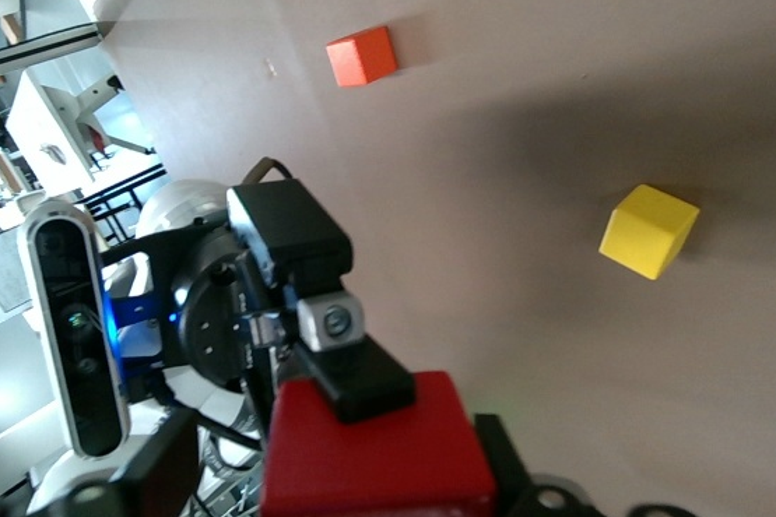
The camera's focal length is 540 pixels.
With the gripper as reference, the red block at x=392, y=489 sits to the right.
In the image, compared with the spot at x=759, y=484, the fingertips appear higher.
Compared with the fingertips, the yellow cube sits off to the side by 22.2 cm to the right.
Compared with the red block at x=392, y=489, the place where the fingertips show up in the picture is higher.
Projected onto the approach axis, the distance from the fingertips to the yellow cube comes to 25.1 cm.
